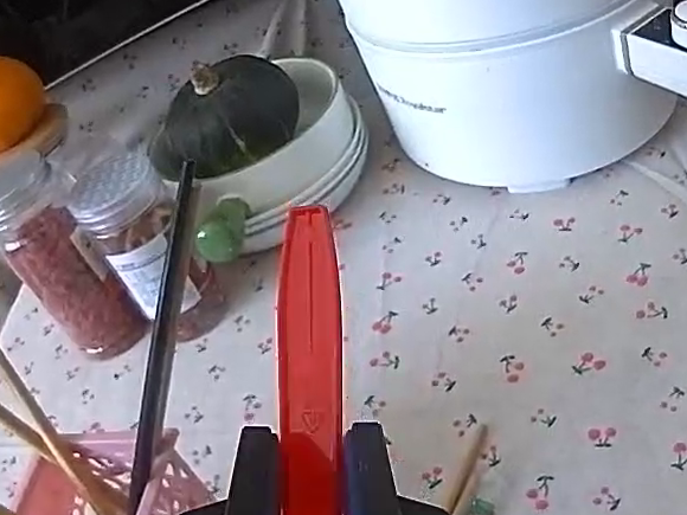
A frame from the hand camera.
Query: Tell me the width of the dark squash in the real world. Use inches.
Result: Around 4.0 in.
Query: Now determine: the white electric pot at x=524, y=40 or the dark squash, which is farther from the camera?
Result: The dark squash.
